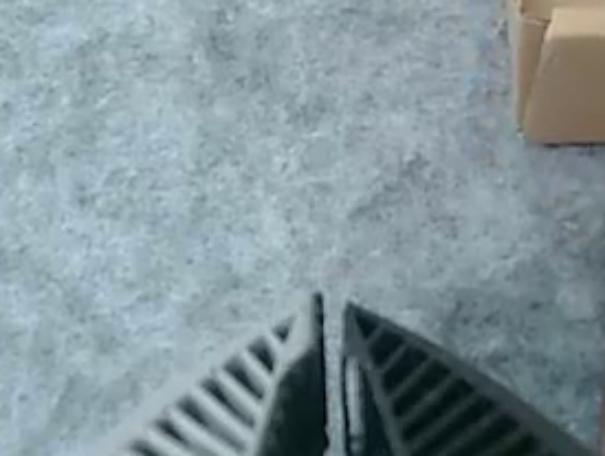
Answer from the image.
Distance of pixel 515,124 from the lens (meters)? Approx. 0.193m.
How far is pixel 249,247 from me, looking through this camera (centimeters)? Approx. 19.1cm.
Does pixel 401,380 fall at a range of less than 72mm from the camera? No.
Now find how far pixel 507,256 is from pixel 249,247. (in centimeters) Approx. 4.9cm.
